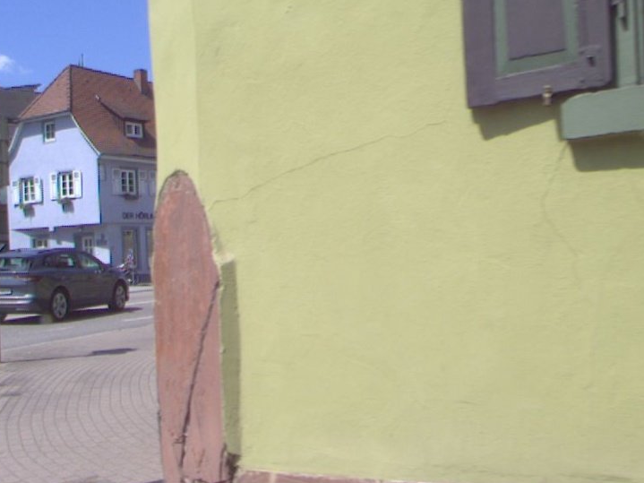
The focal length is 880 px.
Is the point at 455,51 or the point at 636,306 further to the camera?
the point at 455,51

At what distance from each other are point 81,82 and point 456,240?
42311 mm

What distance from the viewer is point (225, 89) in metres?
3.52

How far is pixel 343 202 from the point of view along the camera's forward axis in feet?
10.7

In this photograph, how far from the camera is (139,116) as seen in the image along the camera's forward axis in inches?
1715

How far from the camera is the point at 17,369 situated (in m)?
11.1

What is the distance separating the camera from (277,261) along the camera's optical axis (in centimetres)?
343

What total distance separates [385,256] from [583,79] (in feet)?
2.96

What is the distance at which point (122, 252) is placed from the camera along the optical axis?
41.2 metres

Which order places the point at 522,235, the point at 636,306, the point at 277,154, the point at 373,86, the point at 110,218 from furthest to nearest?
the point at 110,218, the point at 277,154, the point at 373,86, the point at 522,235, the point at 636,306

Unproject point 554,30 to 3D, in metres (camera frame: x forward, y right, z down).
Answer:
(2.77, 0.73, -0.63)

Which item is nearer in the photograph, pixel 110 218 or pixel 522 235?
pixel 522 235

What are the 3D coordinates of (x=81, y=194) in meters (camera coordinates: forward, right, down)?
(40.73, -11.10, -2.07)

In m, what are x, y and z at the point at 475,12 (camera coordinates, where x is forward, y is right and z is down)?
(2.91, 0.50, -0.72)

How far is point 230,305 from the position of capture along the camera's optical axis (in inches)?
137

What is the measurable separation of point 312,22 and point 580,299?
4.57 feet

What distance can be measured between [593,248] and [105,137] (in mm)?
40012

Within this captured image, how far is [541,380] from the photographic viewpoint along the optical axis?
113 inches

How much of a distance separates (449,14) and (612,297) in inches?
42.0

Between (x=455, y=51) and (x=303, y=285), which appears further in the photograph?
(x=303, y=285)

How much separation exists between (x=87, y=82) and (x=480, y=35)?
42.7m

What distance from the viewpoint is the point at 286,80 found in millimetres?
3378

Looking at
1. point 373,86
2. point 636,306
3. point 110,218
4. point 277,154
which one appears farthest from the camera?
point 110,218
